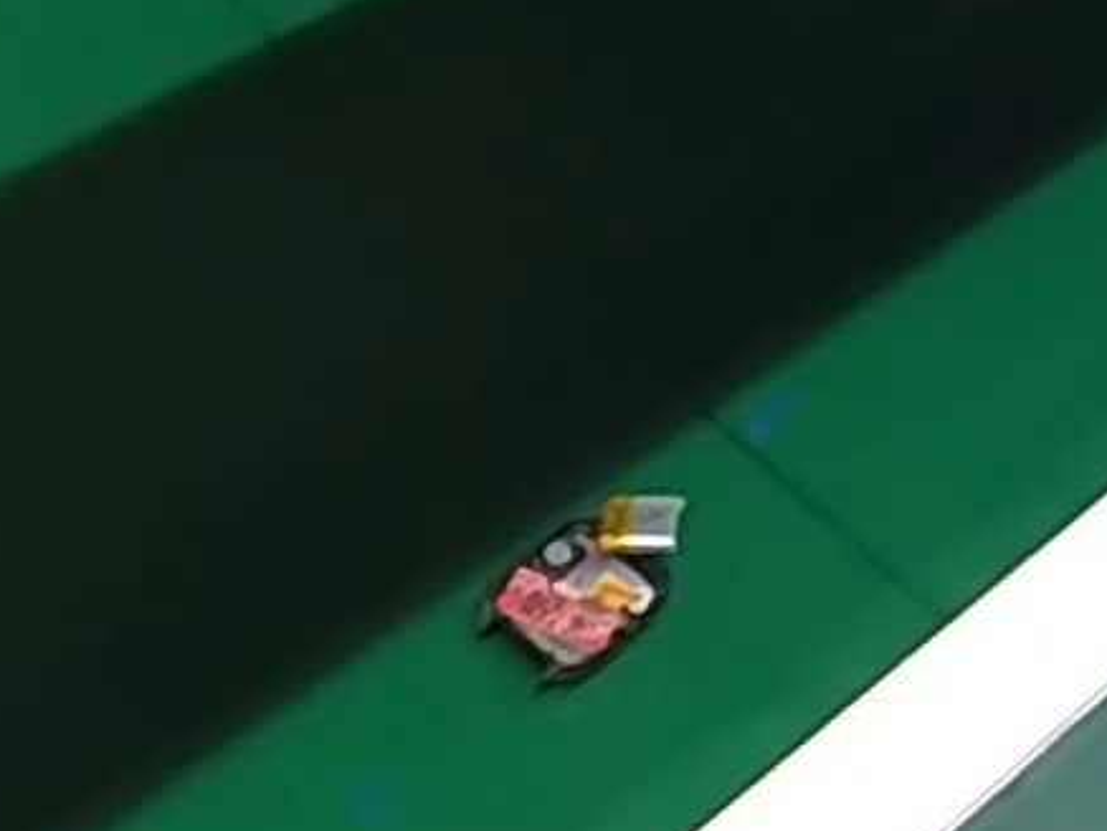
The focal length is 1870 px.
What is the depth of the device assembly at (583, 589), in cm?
50.1
